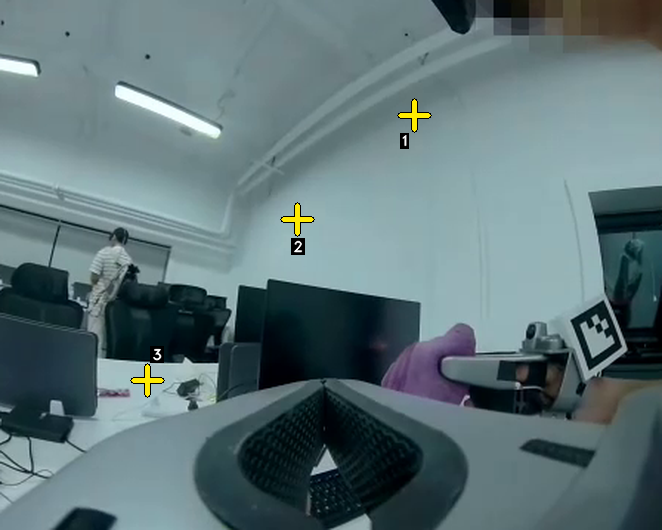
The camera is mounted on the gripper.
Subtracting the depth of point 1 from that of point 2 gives 0.96 metres.
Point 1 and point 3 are 2.57 metres apart.
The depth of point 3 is 0.74 metres.
